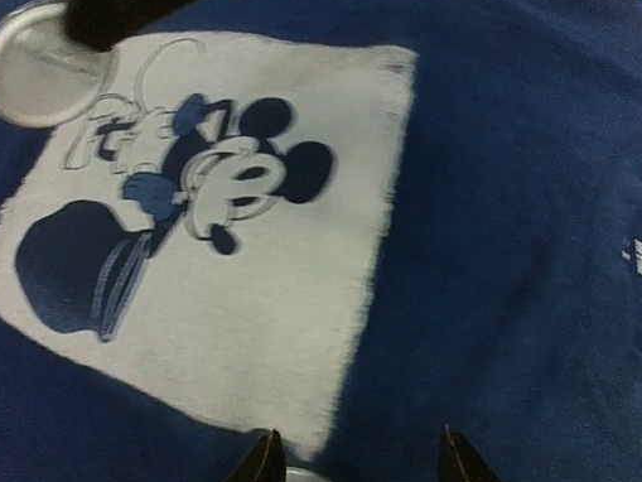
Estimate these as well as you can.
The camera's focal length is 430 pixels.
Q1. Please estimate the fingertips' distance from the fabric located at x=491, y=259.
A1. about 3 inches

